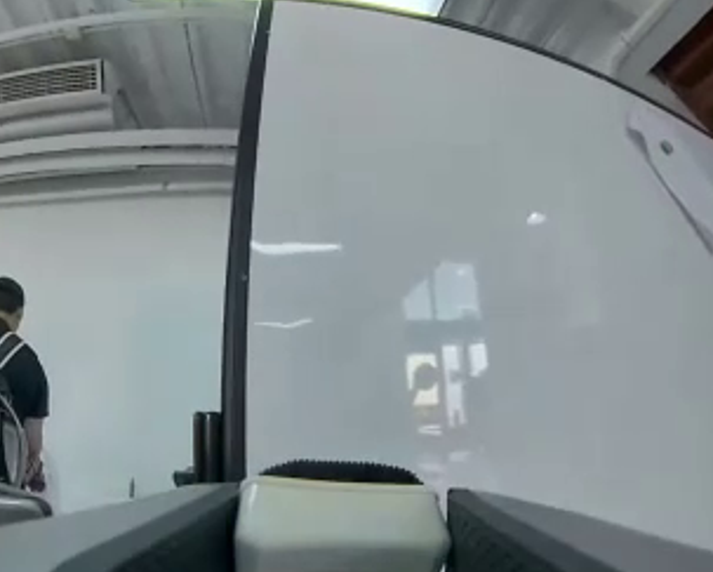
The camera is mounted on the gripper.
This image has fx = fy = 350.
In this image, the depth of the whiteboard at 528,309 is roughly 362 mm.
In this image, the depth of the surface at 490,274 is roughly 365 mm.
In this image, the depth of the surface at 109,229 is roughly 2090 mm.
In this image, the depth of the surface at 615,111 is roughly 557 mm.
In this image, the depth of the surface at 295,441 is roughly 266 mm.
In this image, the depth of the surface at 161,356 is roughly 1936 mm.
